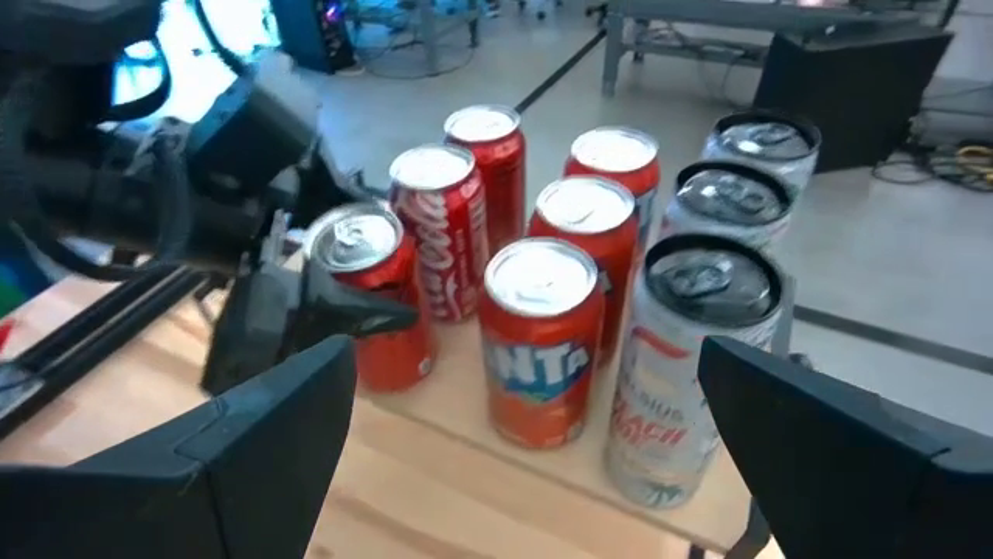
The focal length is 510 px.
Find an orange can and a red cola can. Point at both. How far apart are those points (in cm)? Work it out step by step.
Orange can: at (584, 208), depth ≈ 29.4 cm
Red cola can: at (439, 201), depth ≈ 31.9 cm
Offset in the image plane ≈ 8.6 cm
Depth offset = 31.9 - 29.4 = 2.5 cm
Distance = √(offset in the image plane² + depth offset²) = √(8.6² + 2.5²) = 9.0 cm
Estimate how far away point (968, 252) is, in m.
1.797
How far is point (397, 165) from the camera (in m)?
0.339
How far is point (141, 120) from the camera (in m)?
0.235
